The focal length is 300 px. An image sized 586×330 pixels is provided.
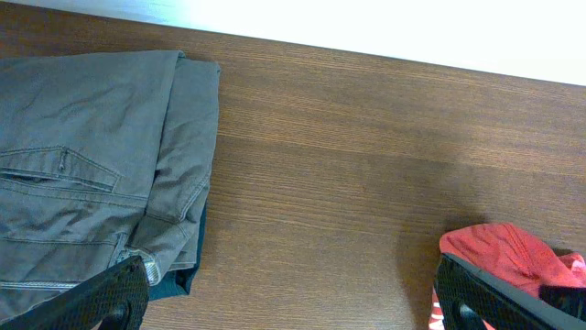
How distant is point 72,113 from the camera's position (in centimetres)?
29.4

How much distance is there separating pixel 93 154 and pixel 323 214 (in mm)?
259

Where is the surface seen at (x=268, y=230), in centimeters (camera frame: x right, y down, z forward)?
(-3.1, 7.9, 36.4)

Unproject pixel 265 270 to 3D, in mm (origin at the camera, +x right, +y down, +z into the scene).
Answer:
(-34, 125, 354)

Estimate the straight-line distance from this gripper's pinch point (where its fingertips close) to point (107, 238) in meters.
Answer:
0.254

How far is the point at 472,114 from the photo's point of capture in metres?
0.429

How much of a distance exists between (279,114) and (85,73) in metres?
0.220

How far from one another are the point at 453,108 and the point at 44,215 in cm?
50.9

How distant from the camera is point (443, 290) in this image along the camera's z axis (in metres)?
0.092

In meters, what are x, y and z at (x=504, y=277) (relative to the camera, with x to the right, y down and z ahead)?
(0.234, 0.124, 0.327)

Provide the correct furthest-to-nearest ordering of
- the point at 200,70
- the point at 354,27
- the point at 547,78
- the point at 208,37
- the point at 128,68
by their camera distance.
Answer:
the point at 547,78 > the point at 208,37 > the point at 354,27 > the point at 200,70 > the point at 128,68

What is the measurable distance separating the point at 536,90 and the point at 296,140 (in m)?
0.380

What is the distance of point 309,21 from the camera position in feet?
1.237

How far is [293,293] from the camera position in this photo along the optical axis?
35.2cm

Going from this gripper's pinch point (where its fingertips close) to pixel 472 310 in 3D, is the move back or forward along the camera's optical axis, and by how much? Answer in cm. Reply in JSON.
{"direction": "back", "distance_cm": 1.8}

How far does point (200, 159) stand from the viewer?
0.308 m

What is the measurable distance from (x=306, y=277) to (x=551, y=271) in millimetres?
272

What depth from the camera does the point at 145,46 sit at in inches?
15.60

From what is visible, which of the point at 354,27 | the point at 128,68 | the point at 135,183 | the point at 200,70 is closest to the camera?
the point at 135,183

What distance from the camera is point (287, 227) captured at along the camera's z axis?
0.367m

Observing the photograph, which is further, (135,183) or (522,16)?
(522,16)

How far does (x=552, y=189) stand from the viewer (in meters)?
0.417

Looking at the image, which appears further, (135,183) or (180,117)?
(180,117)

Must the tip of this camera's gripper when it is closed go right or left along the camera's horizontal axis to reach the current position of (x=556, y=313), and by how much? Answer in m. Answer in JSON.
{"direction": "right", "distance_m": 0.054}

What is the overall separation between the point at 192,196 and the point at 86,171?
0.106 metres

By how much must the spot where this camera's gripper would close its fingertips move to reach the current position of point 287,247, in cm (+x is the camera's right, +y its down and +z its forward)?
(-0.7, 6.5, 26.7)

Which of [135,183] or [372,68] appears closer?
[135,183]
